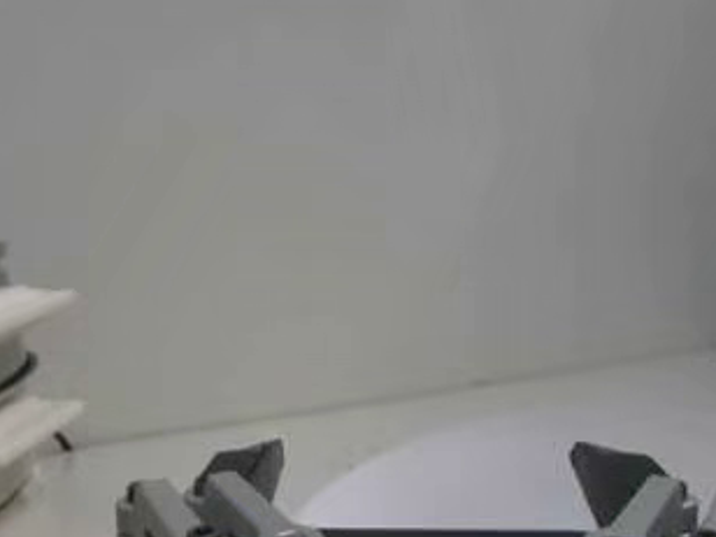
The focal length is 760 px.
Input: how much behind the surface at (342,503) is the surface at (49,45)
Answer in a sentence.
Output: It's 0.231 m deeper.
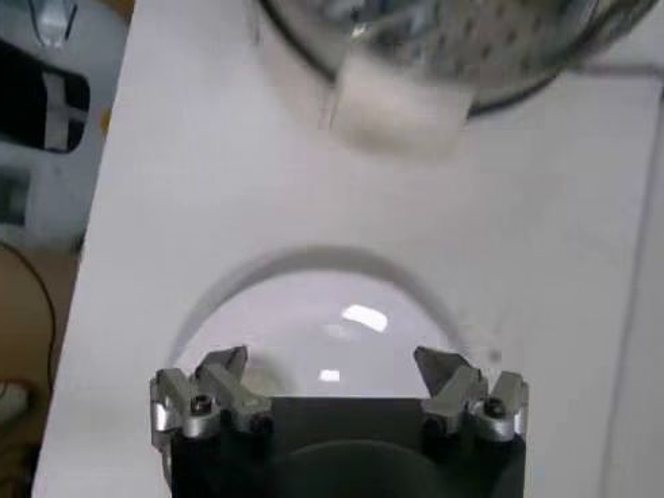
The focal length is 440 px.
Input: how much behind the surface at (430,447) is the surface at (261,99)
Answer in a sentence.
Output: It's 0.318 m deeper.
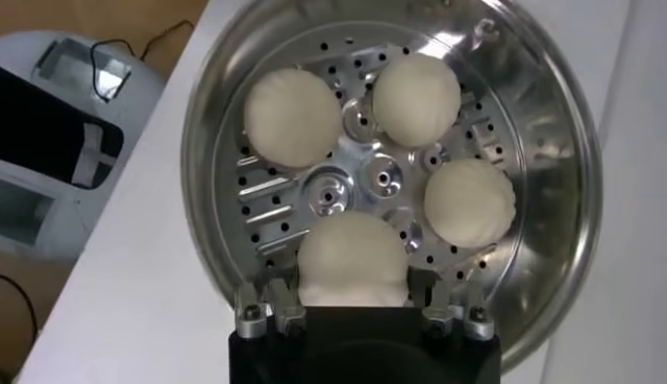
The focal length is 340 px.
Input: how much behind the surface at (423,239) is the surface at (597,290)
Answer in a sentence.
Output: It's 0.149 m deeper.
